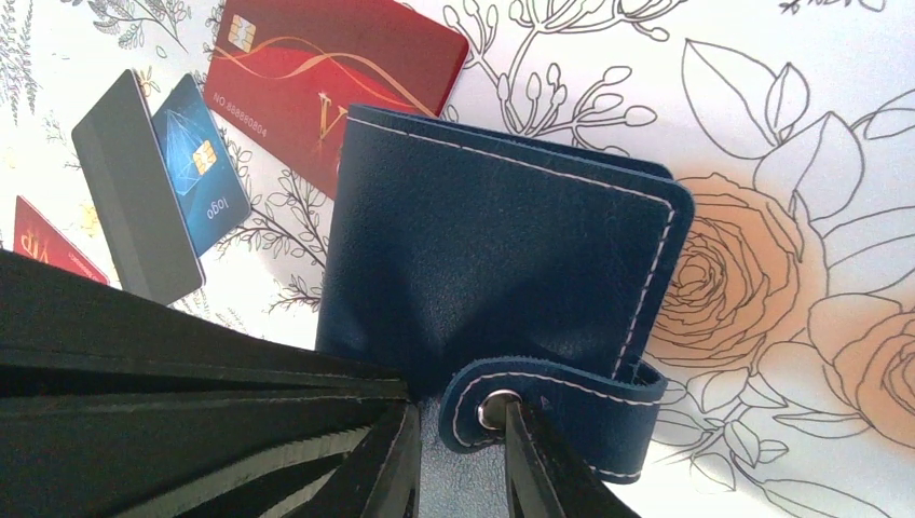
In top-left-origin pixel coordinates, is the y of the wallet minus the y of the red card at <313, 56> negative or positive? Answer: positive
If this image were rotated 180 degrees, on which side of the red card at <313, 56> would the wallet be, left or right? Answer: left
To give the blue card at <207, 188> more sideways clearance from the wallet, which way should the blue card at <207, 188> be slid in the image, right or left? Answer: left
Moving sideways at a steady speed, the red card at <313, 56> would exit the picture quickest by heading which way, right or left? Answer: left
